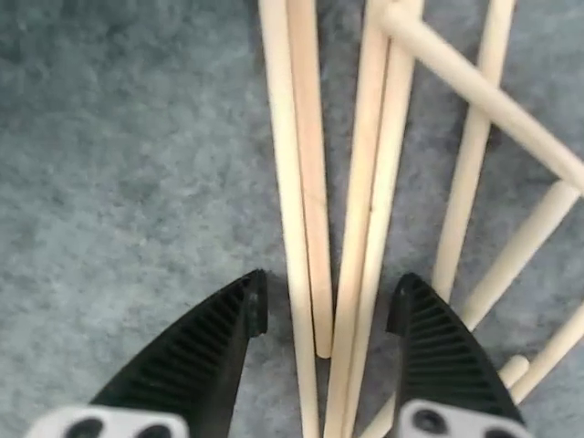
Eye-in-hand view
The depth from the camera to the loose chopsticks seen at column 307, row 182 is 10.5 cm.
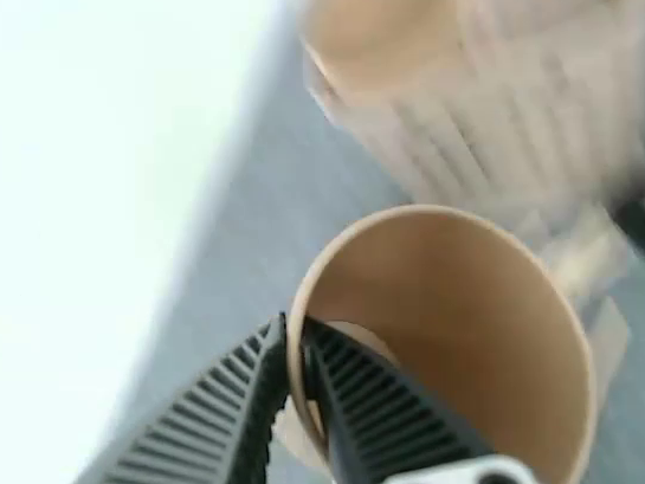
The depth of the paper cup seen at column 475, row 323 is 16.6 cm.
